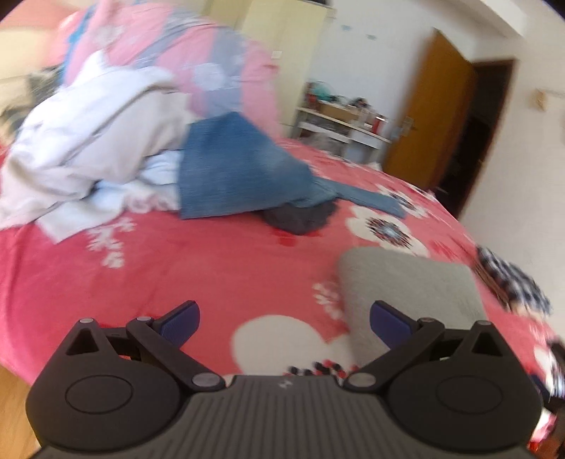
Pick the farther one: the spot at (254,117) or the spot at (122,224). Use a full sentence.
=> When the spot at (254,117) and the spot at (122,224) are compared by camera distance, the farther is the spot at (254,117).
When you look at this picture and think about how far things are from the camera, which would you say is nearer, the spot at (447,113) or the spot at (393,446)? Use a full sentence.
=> In the depth comparison of the spot at (447,113) and the spot at (393,446), the closer one is the spot at (393,446).
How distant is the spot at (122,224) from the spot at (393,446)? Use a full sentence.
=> The real-world distance between the spot at (393,446) and the spot at (122,224) is approximately 0.42 m.
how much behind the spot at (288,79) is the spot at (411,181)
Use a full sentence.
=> The spot at (411,181) is more remote from the camera than the spot at (288,79) by 0.54 m.
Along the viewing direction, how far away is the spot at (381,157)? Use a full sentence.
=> From the lens, the spot at (381,157) is about 2.54 m away.
